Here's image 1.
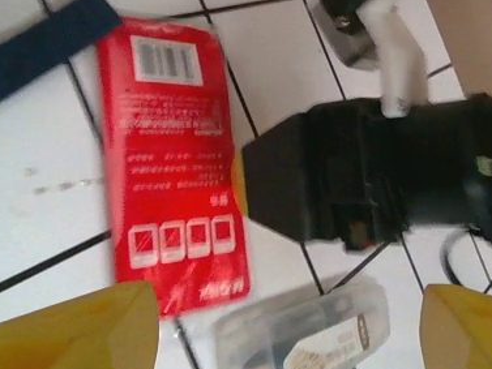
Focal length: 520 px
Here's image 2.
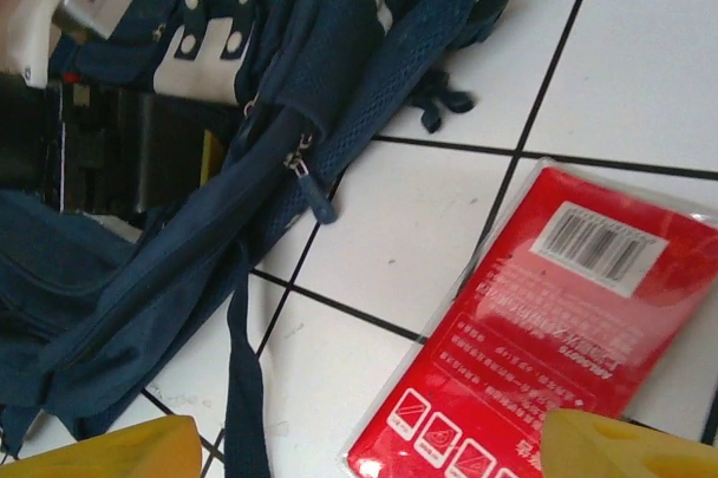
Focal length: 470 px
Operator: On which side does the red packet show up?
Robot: right
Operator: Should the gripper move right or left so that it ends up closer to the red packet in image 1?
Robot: left
